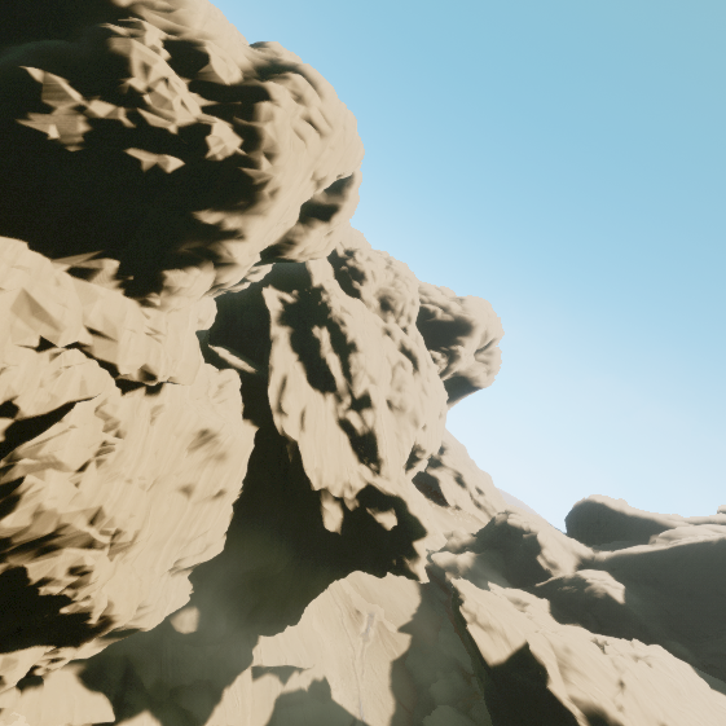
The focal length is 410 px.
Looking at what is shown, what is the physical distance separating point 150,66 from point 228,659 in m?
40.9

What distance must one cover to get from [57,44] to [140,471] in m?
18.9

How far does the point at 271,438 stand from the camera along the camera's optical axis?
3491 cm

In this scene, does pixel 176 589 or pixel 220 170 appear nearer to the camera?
pixel 220 170

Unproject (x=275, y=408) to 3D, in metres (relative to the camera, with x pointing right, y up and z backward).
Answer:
(-7.39, -3.81, -34.95)

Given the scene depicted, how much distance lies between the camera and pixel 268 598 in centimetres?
3418

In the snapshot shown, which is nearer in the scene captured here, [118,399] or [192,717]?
[118,399]

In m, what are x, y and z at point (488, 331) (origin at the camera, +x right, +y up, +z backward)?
(22.59, 5.60, -74.10)

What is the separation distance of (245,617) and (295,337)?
24.7 meters

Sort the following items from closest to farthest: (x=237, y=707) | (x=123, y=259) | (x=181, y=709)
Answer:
1. (x=123, y=259)
2. (x=181, y=709)
3. (x=237, y=707)

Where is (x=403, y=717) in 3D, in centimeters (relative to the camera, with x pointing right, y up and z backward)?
(452, -3981, -4612)

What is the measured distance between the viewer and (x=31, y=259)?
697 inches

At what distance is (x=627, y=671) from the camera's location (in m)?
36.5

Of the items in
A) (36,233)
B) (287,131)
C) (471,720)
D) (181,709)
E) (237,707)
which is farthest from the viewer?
(471,720)

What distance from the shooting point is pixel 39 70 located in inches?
663

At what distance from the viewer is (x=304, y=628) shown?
45.6m

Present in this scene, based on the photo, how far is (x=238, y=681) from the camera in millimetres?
35078

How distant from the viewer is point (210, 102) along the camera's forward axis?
20372 mm

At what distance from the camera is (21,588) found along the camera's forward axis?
17.7 metres

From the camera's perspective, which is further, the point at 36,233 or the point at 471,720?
the point at 471,720

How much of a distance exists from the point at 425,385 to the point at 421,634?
38.0 meters

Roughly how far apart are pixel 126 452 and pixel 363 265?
40.0 meters

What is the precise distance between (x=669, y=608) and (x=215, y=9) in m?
91.0
